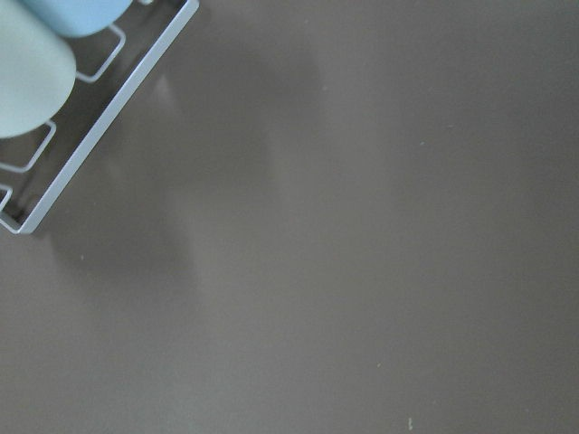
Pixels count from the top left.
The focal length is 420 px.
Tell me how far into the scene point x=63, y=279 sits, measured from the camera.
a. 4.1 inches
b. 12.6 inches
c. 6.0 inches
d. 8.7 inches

b.

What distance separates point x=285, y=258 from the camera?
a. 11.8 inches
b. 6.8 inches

a.

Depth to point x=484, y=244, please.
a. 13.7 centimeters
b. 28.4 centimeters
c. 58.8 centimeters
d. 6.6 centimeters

b.

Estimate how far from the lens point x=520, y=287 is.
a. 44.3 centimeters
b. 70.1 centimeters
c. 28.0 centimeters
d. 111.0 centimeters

c.

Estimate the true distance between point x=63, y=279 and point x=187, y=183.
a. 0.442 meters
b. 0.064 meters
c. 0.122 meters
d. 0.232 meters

c.

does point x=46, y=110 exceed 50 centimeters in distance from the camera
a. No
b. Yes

a.

